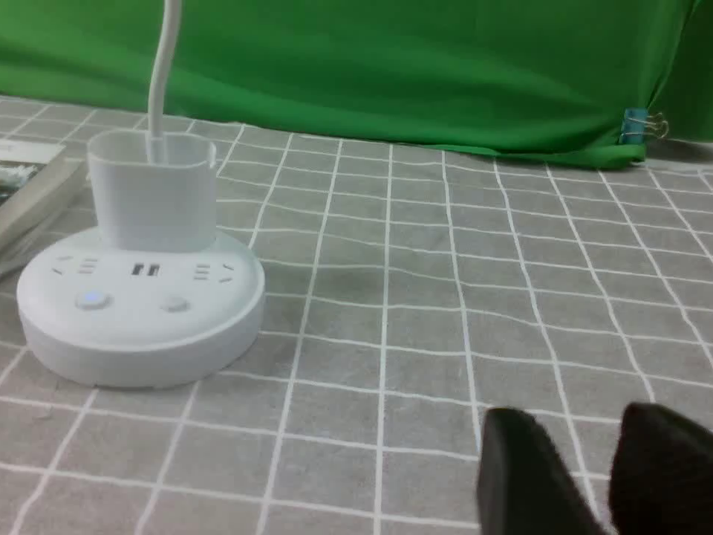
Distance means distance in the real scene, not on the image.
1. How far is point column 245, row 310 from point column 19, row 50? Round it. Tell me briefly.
About 45 cm, straight-line.
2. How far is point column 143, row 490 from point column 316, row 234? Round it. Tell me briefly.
About 25 cm, straight-line.
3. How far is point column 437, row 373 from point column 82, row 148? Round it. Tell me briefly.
About 37 cm, straight-line.
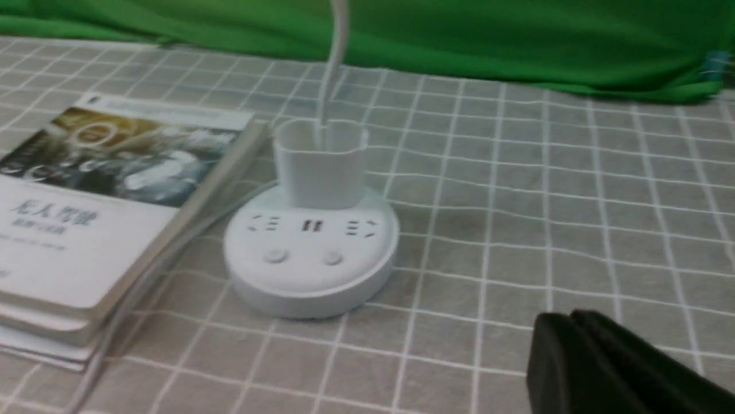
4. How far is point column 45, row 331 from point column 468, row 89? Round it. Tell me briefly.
About 49 cm, straight-line.
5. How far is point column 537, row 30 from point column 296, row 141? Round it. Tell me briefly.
About 35 cm, straight-line.
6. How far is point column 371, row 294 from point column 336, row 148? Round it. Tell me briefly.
About 12 cm, straight-line.
